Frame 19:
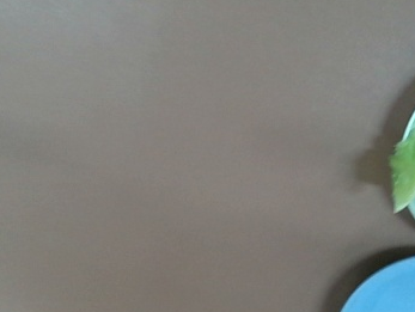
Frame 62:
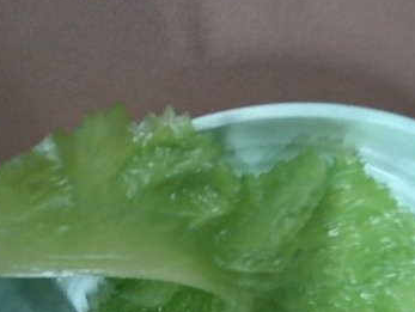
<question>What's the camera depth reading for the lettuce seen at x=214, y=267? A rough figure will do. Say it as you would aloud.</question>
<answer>Twelve centimetres</answer>
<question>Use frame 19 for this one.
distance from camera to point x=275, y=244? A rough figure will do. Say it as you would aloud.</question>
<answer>Fifty centimetres</answer>
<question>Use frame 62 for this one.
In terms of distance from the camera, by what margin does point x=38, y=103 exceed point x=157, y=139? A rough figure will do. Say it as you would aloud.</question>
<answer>Three centimetres</answer>
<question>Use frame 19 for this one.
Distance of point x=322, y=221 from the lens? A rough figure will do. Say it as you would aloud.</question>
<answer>Forty-nine centimetres</answer>
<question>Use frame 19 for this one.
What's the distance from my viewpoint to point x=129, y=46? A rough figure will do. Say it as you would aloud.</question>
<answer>Forty-six centimetres</answer>
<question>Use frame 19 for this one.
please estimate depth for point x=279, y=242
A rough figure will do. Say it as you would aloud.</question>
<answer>Fifty centimetres</answer>
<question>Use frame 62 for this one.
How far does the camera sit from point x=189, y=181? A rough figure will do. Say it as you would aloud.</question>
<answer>Eleven centimetres</answer>
